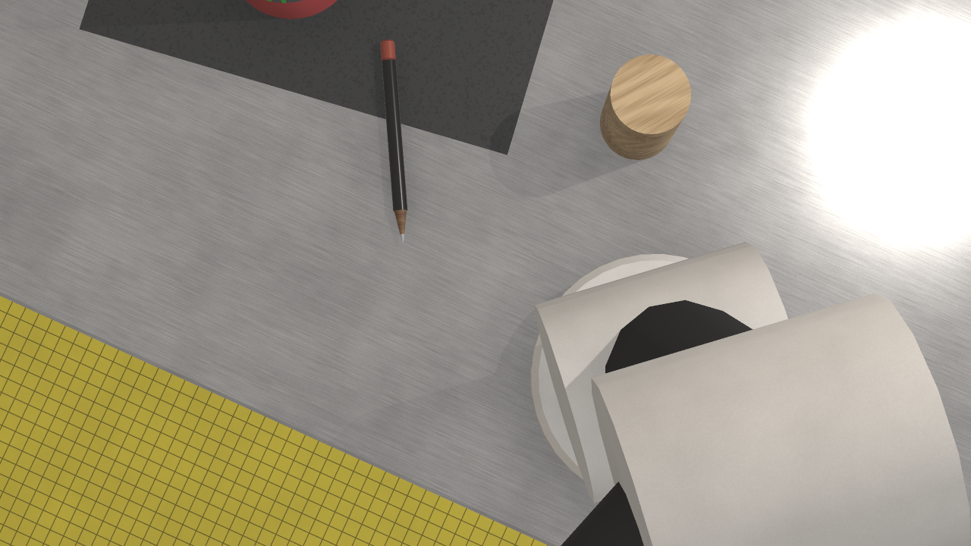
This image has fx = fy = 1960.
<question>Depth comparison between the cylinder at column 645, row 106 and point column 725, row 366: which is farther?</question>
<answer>The cylinder at column 645, row 106</answer>
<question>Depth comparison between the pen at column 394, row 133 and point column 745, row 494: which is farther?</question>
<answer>The pen at column 394, row 133</answer>
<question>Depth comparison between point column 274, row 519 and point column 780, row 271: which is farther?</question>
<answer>Point column 274, row 519</answer>
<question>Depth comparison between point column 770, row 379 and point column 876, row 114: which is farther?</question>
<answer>Point column 876, row 114</answer>
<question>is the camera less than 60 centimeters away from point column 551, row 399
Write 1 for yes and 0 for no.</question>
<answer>0</answer>
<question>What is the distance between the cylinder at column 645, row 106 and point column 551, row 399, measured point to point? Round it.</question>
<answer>17 centimeters</answer>
